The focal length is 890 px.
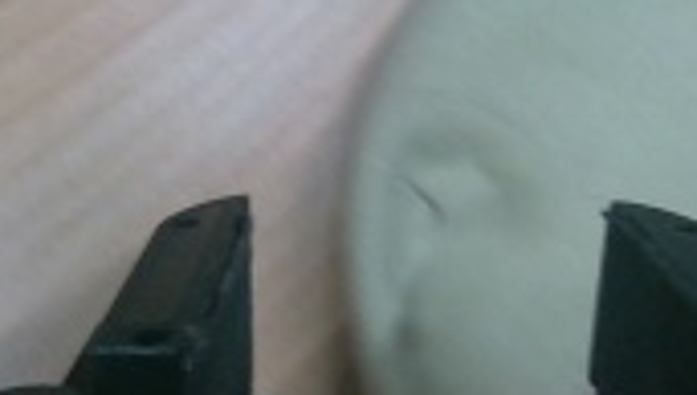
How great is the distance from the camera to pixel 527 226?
0.15m

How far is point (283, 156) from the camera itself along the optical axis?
14.5 cm

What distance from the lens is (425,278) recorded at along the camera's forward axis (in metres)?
0.14

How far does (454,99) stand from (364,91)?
16mm

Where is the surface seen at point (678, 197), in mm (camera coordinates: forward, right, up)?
(154, 57, 0)

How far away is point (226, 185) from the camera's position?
14.1 cm

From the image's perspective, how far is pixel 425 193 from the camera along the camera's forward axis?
14.6cm

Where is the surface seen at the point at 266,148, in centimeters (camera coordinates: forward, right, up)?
(14.5, -1.3, 0.8)

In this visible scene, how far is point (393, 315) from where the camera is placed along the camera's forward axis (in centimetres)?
13.6

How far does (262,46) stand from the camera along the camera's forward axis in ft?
0.50

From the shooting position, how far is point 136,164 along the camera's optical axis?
5.52 inches

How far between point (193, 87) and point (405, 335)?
2.11 inches

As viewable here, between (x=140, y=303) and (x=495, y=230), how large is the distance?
0.08m

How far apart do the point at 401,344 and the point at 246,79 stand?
5.1cm

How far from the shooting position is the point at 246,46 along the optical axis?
15.2cm

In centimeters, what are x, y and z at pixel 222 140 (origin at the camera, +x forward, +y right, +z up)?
(14.4, -2.0, 0.9)
